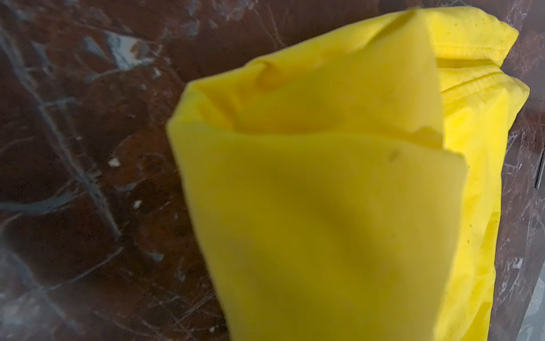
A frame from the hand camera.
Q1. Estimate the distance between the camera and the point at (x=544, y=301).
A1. 56.2 cm.

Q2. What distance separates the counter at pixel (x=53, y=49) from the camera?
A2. 8.8 cm.

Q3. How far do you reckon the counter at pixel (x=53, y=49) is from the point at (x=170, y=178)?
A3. 4.9 cm.

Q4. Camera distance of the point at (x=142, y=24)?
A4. 9.5 cm.

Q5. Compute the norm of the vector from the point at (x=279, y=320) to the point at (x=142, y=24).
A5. 11.2 cm.

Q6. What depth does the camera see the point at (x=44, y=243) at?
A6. 10.2 cm.

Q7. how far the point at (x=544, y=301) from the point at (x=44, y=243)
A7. 80.0 cm.

